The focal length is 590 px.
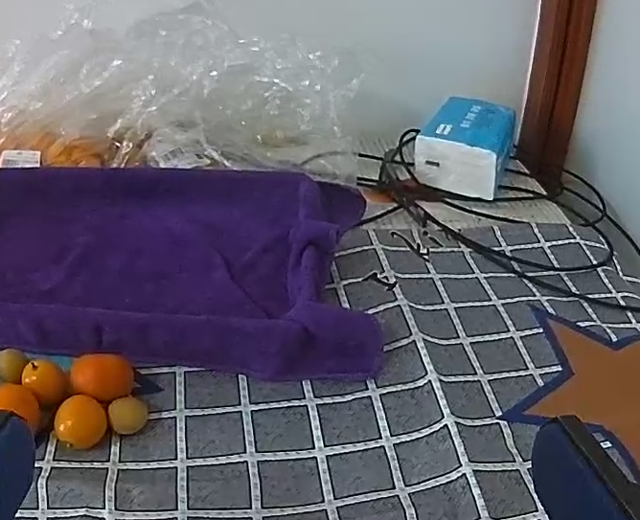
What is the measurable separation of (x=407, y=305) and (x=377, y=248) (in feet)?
0.255

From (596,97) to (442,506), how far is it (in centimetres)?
54.8

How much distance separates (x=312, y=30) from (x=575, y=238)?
1.218 feet

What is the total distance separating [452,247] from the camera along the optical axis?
53.3 centimetres

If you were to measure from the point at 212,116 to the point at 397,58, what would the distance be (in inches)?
9.44

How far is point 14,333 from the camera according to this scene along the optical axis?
0.385 m

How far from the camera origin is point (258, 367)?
0.394 m

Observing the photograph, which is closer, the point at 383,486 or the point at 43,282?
the point at 383,486

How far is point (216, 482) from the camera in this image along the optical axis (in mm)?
329

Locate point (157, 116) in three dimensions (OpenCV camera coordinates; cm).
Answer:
(-17.2, -15.3, 60.0)

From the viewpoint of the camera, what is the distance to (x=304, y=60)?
0.562m

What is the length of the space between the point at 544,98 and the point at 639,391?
0.442 metres

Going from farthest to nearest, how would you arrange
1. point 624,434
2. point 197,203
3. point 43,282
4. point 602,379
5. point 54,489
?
point 197,203, point 43,282, point 602,379, point 624,434, point 54,489

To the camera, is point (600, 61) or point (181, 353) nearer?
point (181, 353)

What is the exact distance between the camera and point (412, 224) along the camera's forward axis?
1.840 ft

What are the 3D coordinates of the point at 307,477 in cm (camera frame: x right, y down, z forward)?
(-0.7, 12.9, 33.5)

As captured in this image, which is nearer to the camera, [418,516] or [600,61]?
[418,516]

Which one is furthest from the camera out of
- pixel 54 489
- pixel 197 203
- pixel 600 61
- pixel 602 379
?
pixel 600 61

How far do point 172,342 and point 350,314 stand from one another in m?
0.122

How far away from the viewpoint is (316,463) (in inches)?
13.56

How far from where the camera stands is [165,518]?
304 millimetres

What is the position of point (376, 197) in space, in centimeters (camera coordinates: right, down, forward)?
(5.7, -6.3, 59.9)

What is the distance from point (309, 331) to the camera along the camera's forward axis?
1.281 feet
